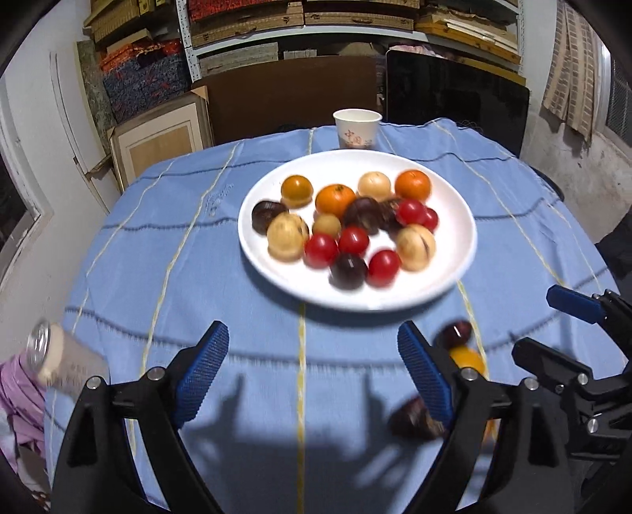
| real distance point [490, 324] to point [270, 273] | 0.211 m |
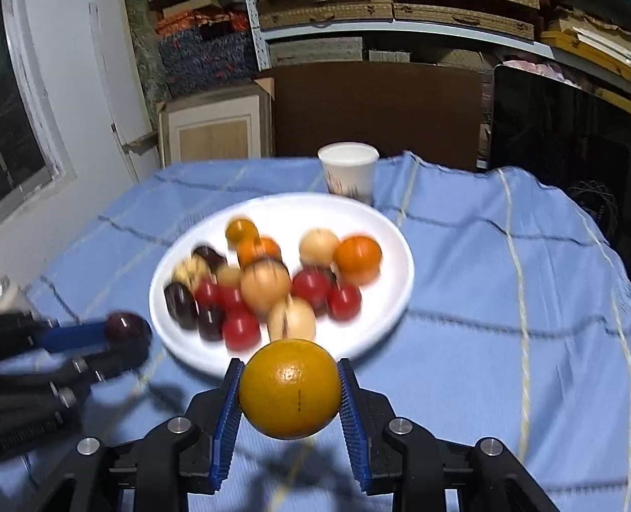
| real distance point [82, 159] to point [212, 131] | 0.629 m |
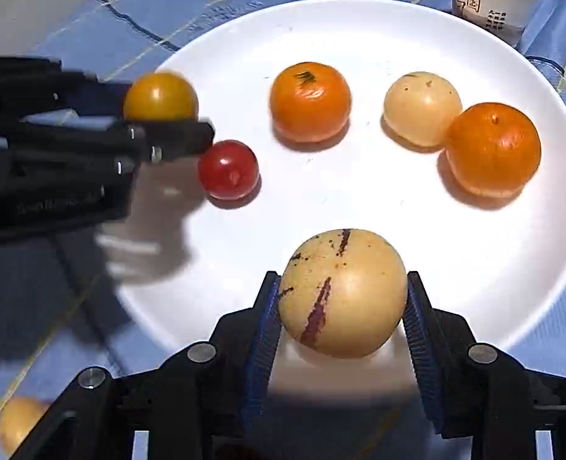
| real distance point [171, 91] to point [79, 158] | 0.075 m |
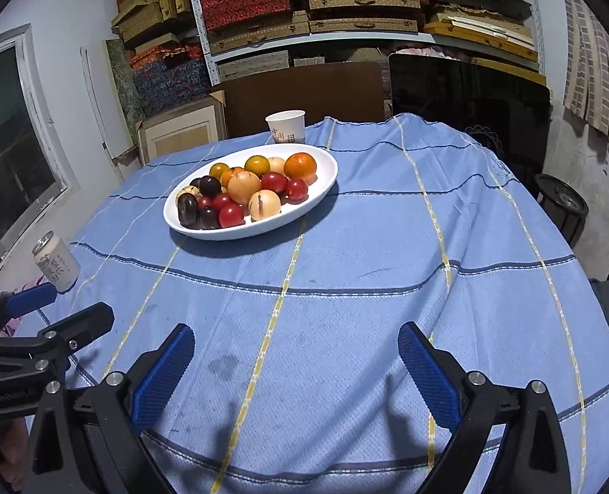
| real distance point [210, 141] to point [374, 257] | 1.316 m |
